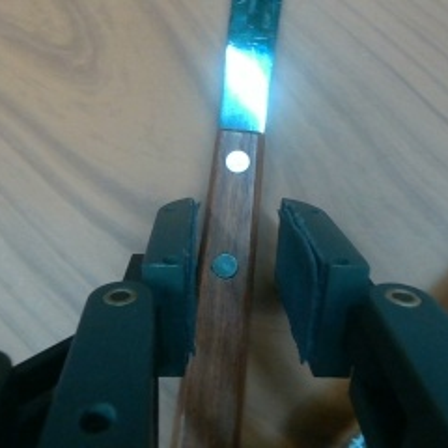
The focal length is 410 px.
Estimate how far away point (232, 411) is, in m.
0.08
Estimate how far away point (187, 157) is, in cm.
11.6
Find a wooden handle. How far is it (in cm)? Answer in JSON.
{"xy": [211, 387], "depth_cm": 8.3}
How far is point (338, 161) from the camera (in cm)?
11.3
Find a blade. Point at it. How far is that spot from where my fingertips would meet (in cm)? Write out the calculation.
Where the fingertips would meet: at (236, 247), depth ≈ 11.2 cm
Blade: at (239, 118), depth ≈ 9.6 cm
Forward = object depth - fingertip depth = 9.6 - 11.2 = -1.6 cm
Right of the fingertips ≈ 0.0 cm
Down from the fingertips ≈ -3.2 cm
Distance = √(forward² + right² + down²) = √((-1.6)² + 0.0² + (-3.2)²) = 3.6 cm
